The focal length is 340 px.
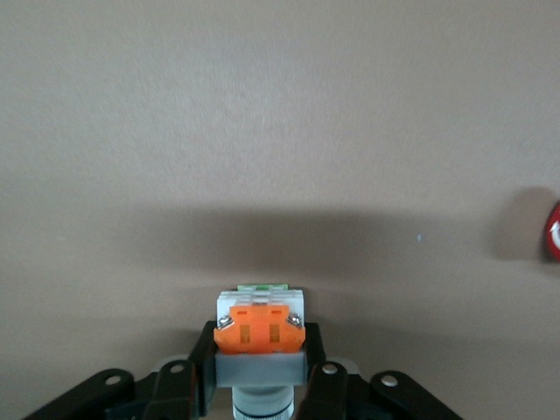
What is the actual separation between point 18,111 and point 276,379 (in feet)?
0.532

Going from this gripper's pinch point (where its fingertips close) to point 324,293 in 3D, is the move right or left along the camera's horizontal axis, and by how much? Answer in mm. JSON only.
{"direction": "right", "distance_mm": 31}

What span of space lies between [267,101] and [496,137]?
0.108 meters

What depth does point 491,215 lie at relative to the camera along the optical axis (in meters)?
0.163

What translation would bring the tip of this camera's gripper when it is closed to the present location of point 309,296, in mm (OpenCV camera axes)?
(23, -22, 2)

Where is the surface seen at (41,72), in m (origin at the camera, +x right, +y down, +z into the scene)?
(-0.106, -0.062, 0.148)

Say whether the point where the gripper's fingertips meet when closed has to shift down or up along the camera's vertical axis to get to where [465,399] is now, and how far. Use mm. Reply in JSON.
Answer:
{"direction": "down", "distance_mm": 35}

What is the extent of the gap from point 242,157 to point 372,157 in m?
0.060

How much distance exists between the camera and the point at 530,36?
15.2cm

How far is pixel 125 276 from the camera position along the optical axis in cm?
16.2

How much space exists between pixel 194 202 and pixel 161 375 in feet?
0.247

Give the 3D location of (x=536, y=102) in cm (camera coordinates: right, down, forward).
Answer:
(11.8, -5.2, 15.6)

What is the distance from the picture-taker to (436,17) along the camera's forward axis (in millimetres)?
149

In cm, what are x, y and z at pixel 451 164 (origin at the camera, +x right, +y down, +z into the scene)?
(8.0, -2.3, 15.9)

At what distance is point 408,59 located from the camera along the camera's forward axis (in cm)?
15.2

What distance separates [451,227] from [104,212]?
0.542 feet

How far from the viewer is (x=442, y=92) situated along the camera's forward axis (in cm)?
15.4

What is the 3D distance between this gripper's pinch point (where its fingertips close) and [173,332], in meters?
0.044

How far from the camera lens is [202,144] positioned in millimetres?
155

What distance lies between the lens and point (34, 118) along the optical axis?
15.1 centimetres

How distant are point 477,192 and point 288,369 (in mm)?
119

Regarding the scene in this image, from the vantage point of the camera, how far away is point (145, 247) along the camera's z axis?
0.160 metres
